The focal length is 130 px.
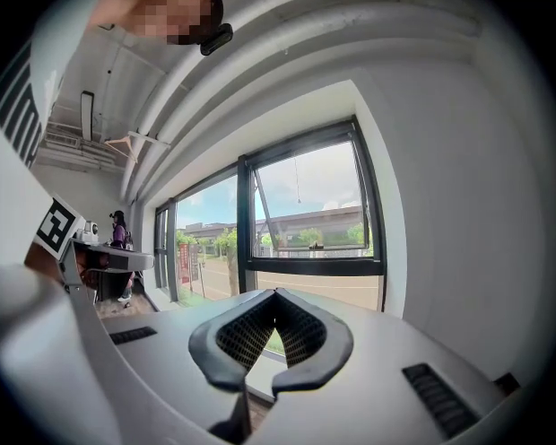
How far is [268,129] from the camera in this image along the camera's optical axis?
801 millimetres

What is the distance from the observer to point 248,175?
1.07 m

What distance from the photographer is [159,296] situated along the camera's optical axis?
5.834 feet

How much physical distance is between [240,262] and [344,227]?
80.7 cm

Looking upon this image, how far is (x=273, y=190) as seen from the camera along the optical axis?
110.7cm

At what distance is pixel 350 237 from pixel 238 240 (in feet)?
2.74

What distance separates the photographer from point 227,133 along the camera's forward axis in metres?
0.81

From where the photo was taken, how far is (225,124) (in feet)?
2.71

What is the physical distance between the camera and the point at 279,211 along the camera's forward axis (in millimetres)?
1114

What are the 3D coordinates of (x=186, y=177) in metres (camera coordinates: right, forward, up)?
(-1.028, 1.304, 0.511)

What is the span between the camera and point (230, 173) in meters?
1.23

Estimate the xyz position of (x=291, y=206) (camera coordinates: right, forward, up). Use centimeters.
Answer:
(10.3, 106.5, 12.5)

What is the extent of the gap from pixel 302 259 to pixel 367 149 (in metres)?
0.73

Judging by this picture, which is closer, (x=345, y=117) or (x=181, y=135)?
(x=345, y=117)

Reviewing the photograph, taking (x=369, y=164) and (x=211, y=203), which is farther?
(x=211, y=203)

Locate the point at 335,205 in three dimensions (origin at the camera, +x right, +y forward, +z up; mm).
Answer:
(408, 912, 123)

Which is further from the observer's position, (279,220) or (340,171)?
(279,220)

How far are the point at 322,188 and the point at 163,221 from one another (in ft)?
9.05

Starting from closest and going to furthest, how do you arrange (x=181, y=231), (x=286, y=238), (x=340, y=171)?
(x=340, y=171) < (x=286, y=238) < (x=181, y=231)

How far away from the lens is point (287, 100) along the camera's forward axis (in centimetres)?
59.0

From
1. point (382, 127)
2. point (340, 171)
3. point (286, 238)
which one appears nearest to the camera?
point (382, 127)

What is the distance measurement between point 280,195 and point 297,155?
33.5cm

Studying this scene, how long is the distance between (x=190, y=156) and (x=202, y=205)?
0.63m
